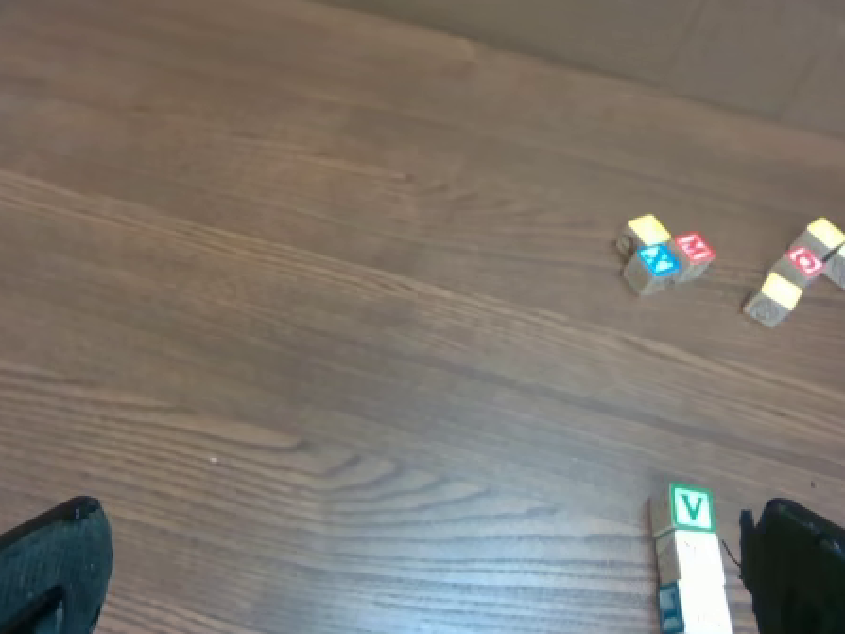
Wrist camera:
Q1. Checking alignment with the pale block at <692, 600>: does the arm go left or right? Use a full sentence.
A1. Relative to the gripper, the pale block at <692, 600> is on the right.

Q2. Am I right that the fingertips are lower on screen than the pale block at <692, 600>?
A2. No.

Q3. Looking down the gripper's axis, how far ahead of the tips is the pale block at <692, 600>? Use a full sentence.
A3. Along the tool axis, the pale block at <692, 600> sits beyond the tool tip by 7.4 inches.

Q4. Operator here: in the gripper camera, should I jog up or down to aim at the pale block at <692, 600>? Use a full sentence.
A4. To point straight at the pale block at <692, 600>, the robot's hand shifts in its camera picture down.

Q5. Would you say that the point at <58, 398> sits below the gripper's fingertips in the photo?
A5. No.

